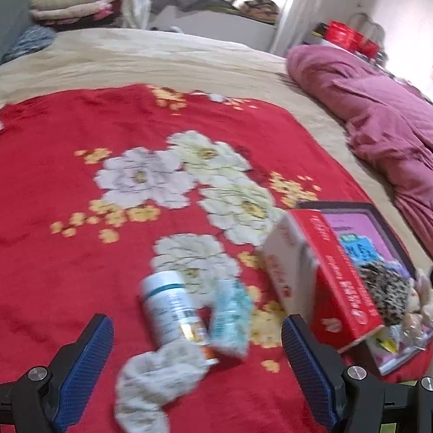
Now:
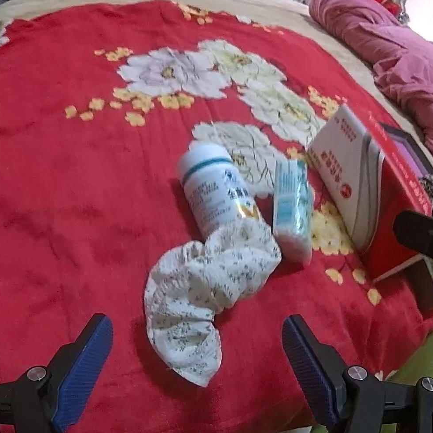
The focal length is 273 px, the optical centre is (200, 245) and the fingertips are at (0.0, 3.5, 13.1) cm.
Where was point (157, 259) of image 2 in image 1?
[124, 362]
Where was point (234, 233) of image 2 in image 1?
[174, 352]
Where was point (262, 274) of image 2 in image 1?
[192, 382]
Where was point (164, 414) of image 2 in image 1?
out of view
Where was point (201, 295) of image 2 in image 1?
[149, 396]
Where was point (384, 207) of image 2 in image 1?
[316, 307]
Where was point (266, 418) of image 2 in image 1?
out of view
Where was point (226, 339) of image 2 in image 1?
[173, 419]
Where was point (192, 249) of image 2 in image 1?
[146, 360]
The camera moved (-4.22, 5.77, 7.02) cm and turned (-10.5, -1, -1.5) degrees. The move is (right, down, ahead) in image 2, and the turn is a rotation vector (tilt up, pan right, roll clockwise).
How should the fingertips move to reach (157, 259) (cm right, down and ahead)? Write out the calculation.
Same point in image 1: (124, 362)
Lens distortion: too large to triangulate
Depth: about 19.6 cm
Right of the camera = (x - centre x) * depth / focal length = (157 - 200) * 19.6 / 273 = -3.1 cm
Down from the camera = (y - centre y) * depth / focal length = (259 - 245) * 19.6 / 273 = 1.0 cm
Offset = (right, down, depth) - fingertips = (-3.1, 1.0, 19.6) - (0.0, 3.5, 13.1) = (-3.1, -2.5, 6.5) cm
If I closed now, would that point be between the fingertips? no
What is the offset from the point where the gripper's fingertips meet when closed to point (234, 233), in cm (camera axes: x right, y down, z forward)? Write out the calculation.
Same point in image 1: (174, 352)
Lens distortion: too large to triangulate
Depth: about 17.3 cm
Right of the camera = (x - centre x) * depth / focal length = (234 - 200) * 17.3 / 273 = 2.2 cm
Down from the camera = (y - centre y) * depth / focal length = (233 - 245) * 17.3 / 273 = -0.8 cm
Offset = (right, down, depth) - fingertips = (2.2, -0.8, 17.3) - (0.0, 3.5, 13.1) = (2.2, -4.3, 4.2) cm
If I closed now, would that point be between the fingertips? no
